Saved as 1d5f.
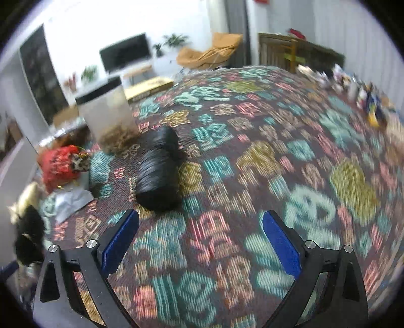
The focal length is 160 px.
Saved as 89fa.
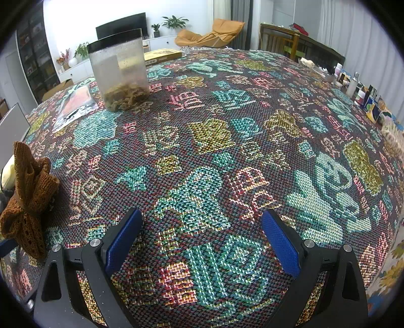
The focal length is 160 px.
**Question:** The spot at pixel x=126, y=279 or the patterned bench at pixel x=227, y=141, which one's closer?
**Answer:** spot at pixel x=126, y=279

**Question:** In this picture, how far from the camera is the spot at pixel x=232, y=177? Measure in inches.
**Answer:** 5

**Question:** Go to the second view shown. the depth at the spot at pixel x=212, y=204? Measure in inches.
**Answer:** 5

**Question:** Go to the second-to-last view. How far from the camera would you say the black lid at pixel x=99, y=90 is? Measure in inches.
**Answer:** 7

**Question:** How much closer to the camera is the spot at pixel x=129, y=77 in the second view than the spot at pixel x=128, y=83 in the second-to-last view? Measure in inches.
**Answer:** 78

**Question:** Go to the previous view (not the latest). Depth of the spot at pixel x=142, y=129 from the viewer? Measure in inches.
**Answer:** 11

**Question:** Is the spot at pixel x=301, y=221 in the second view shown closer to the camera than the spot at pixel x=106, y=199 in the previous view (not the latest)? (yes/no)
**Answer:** yes

